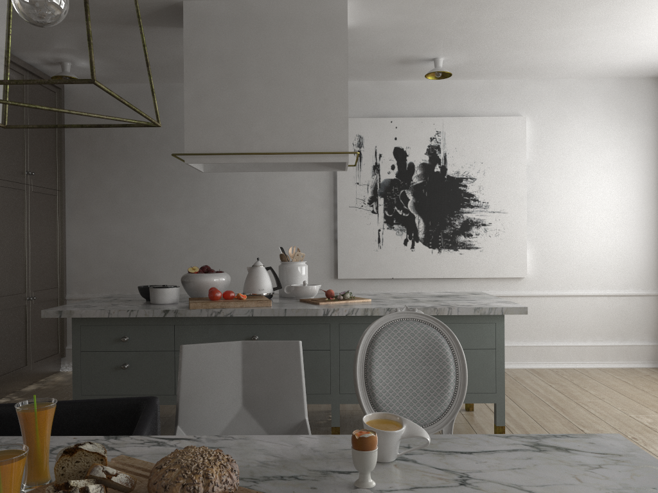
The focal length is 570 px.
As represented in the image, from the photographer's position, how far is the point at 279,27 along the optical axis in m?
3.12

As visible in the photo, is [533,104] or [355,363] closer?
[355,363]

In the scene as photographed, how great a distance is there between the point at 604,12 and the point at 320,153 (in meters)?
1.88

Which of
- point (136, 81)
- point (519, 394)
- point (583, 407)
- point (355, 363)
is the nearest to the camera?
point (355, 363)

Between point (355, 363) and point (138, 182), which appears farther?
point (138, 182)

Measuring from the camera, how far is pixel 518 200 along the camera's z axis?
15.3 feet

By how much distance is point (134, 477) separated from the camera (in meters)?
1.05

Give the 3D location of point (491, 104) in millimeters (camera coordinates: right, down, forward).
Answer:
(1335, -1171, 4687)

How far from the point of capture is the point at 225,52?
3.12m

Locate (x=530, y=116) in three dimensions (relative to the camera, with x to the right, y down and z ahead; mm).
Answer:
(1656, -1070, 4684)

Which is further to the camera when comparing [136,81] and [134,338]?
[136,81]

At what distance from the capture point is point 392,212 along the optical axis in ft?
15.3

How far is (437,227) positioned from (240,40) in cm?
228

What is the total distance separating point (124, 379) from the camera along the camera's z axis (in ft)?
9.39

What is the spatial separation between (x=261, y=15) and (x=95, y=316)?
5.95 ft

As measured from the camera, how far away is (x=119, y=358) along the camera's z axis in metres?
2.86

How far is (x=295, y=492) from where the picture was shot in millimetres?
1047

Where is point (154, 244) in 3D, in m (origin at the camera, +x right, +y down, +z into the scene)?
(-1.45, -0.02, 4.72)

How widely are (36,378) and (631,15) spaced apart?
15.6 feet

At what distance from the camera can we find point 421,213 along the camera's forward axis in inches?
183

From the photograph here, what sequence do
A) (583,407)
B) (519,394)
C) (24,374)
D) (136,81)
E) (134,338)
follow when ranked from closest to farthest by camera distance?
(134,338), (583,407), (519,394), (24,374), (136,81)

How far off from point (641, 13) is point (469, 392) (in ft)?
8.01

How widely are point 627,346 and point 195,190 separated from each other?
3.78m
